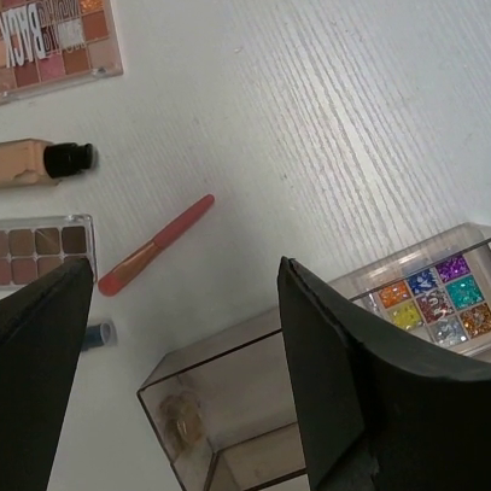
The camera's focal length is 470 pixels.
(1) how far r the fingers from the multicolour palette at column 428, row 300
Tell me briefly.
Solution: Looks like 21.3 centimeters.
